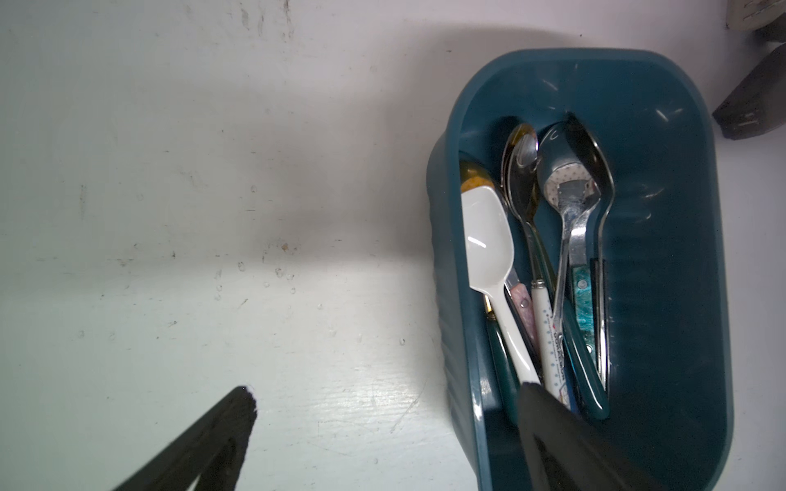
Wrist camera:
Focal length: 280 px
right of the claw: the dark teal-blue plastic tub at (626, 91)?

Yes.

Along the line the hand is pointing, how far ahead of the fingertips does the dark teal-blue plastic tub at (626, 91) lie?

12.4 cm.

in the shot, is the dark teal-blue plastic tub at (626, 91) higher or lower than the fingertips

Higher.

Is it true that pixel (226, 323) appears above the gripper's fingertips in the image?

Yes.

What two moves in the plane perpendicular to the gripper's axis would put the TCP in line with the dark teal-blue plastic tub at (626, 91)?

Right: 14.3 cm and up: 8.9 cm.

